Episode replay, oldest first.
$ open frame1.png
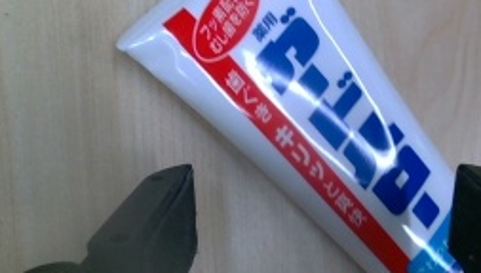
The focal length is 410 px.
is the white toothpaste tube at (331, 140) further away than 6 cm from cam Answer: yes
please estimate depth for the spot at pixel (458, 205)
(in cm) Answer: Roughly 9.2 cm from the viewpoint.
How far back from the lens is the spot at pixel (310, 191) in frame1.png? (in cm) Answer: 12.6 cm or so.
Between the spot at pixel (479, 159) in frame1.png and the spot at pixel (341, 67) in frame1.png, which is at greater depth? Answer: Probably the spot at pixel (479, 159) in frame1.png.
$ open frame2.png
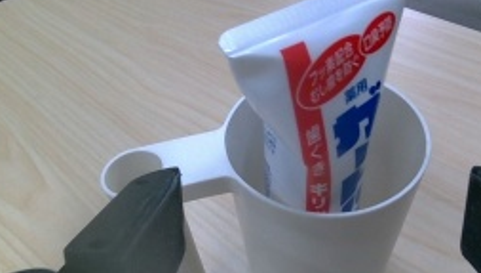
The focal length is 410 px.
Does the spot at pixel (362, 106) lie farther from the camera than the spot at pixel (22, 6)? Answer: no
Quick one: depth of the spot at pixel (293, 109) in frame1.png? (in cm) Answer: It's roughly 11.9 cm from the lens.
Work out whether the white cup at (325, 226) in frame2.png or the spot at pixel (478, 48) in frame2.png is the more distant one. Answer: The spot at pixel (478, 48) in frame2.png is deeper.
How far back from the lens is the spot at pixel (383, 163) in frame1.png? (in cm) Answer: Maybe 12.4 cm.
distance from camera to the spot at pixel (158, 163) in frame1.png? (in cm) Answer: About 13.2 cm from the camera.
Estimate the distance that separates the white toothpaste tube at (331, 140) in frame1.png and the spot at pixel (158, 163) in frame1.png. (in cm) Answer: 5.4 cm or so.
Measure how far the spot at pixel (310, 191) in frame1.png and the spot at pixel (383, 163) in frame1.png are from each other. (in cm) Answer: approx 2.4 cm
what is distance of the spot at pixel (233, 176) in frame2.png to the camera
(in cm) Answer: Somewhere near 13.8 cm.
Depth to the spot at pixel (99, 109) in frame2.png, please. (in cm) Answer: That's 33.1 cm.
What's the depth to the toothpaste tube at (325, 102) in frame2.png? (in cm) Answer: Close to 10.9 cm.
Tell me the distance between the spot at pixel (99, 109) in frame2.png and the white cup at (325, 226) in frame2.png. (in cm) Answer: Close to 24.9 cm.
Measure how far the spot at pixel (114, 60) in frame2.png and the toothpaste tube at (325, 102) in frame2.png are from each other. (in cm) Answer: ~30.6 cm
